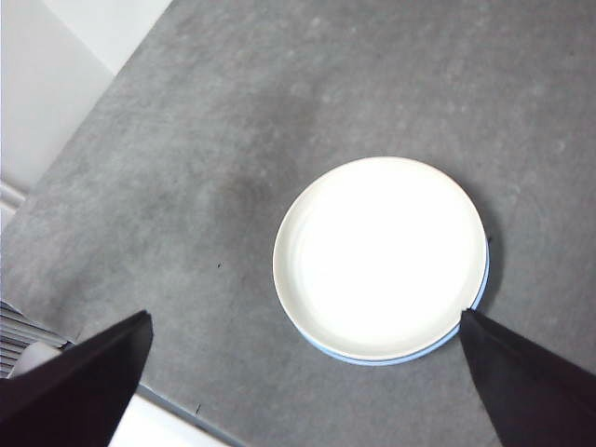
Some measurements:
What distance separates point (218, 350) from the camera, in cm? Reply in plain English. Point (218, 350) lies at roughly 45.1 cm from the camera.
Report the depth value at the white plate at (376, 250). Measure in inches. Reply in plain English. In this image, the depth of the white plate at (376, 250) is roughly 16.8 in.
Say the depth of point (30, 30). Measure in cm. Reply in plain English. Point (30, 30) lies at roughly 118.8 cm from the camera.
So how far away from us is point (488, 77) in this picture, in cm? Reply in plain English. In camera coordinates, point (488, 77) has a depth of 47.8 cm.
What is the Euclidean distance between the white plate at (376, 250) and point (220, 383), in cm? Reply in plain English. Taking depth into account, the white plate at (376, 250) and point (220, 383) are 21.0 cm apart.
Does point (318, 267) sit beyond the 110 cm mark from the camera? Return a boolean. false
